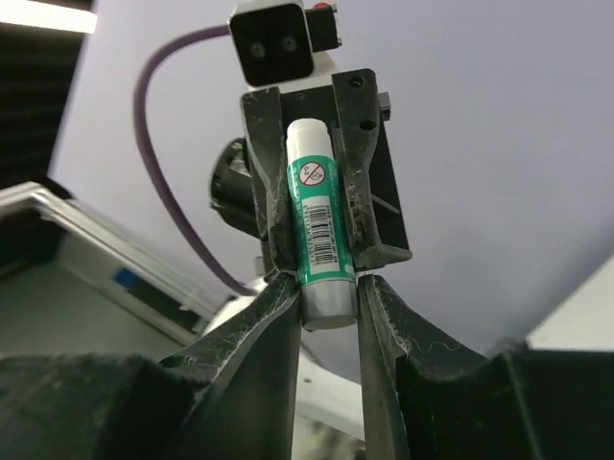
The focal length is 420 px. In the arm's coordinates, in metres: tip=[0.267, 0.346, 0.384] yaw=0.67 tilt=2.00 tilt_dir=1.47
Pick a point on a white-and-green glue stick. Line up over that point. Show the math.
White-and-green glue stick: pixel (317, 206)
Where the gripper would land: right of the picture
Offset right in the picture ≈ 0.019 m (measured in the arm's xy plane; from this camera angle, the point appears left of the landing spot)
Offset up in the picture ≈ -0.008 m
Picture right, in the arm's axes = (cos(yaw), sin(yaw)) = (cos(0.67), sin(0.67)) = (0.784, 0.621)
Picture up, in the arm's axes = (-sin(yaw), cos(yaw)) = (-0.621, 0.784)
Move = offset right × picture right + offset up × picture up = 0.019 × (0.784, 0.621) + (-0.008) × (-0.621, 0.784) = (0.020, 0.006) m
New position = tip + move = (0.267, 0.346) + (0.020, 0.006) = (0.287, 0.352) m
Length of the move = √(0.020² + 0.006²) = 0.021 m
Lined up before the move (within 0.02 m)? 0.021 ≥ 0.02, so no
